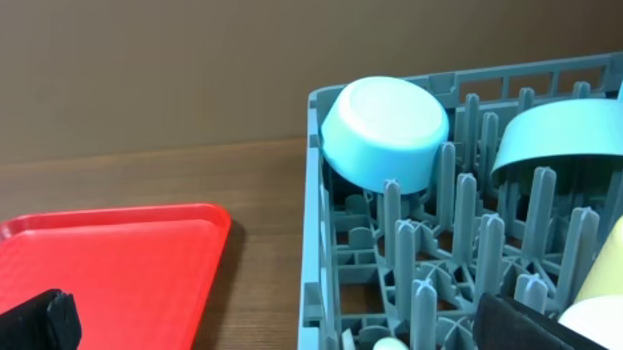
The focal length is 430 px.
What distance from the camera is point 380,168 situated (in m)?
0.361

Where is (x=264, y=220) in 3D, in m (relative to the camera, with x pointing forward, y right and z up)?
(0.459, -0.051, -0.047)

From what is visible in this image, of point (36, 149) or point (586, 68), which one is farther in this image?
point (36, 149)

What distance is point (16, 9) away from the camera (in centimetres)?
55.3

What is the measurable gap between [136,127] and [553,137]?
0.546 meters

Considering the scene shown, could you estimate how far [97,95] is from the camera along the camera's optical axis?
61.3cm

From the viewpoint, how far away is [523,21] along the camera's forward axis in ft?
1.823

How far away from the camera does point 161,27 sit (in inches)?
22.17

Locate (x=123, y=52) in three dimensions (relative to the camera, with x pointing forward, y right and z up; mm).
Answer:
(580, -265, 173)

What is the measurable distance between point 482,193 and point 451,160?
75 mm

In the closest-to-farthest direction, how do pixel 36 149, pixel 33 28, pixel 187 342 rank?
pixel 187 342, pixel 33 28, pixel 36 149

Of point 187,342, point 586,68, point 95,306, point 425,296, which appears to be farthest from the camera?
point 586,68

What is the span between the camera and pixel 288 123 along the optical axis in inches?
24.75

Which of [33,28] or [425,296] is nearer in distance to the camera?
[425,296]

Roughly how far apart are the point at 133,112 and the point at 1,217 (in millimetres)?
222

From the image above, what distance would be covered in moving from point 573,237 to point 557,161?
0.071 m

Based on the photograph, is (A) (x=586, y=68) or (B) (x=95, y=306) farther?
(A) (x=586, y=68)

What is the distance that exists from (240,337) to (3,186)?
1.616 ft

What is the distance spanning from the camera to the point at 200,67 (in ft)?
1.935

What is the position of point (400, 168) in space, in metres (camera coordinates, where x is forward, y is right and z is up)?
(0.361, 0.072, 0.006)

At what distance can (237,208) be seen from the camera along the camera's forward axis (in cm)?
48.6

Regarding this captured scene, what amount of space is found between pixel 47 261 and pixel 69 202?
125 mm

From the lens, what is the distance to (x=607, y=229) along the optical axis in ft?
1.044
